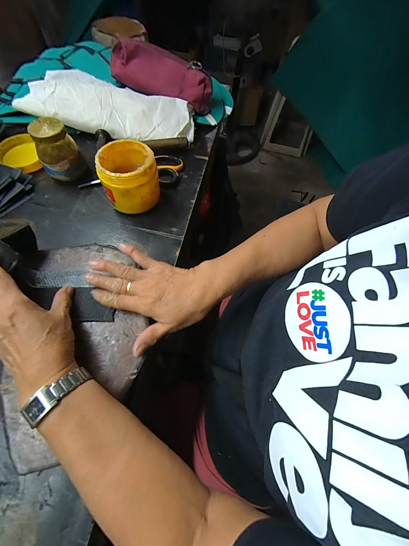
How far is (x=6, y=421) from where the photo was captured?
0.809 feet

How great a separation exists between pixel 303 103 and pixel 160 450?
1871mm

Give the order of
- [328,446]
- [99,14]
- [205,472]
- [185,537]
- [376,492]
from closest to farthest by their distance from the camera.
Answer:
[376,492] → [328,446] → [185,537] → [205,472] → [99,14]

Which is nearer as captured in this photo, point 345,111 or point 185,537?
point 185,537

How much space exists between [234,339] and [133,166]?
13.93 inches

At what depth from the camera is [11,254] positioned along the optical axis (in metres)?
0.29

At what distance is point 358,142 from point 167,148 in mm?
1612

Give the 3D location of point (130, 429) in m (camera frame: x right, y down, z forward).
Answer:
(-0.072, 0.154, 0.224)

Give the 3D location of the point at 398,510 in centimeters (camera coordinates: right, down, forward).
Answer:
(9.8, 12.0, 11.5)

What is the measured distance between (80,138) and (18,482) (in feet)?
1.91

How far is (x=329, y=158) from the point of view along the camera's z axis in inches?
62.55

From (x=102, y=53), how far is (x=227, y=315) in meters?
0.72

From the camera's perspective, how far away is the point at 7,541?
0.22 meters

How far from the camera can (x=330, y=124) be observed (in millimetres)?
1531

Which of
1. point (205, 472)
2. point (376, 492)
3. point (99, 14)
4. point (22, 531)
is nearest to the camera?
point (376, 492)

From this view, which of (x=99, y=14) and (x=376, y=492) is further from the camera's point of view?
(x=99, y=14)

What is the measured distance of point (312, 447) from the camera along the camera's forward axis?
6.22 inches

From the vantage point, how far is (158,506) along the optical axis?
19.1 cm

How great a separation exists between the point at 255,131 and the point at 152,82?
1.51 metres

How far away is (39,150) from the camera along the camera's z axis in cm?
38.8

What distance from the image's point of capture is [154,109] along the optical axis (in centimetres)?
50.6

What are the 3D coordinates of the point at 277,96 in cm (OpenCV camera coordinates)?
(45.1, -108.4, 140.5)

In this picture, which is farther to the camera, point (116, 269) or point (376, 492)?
point (116, 269)
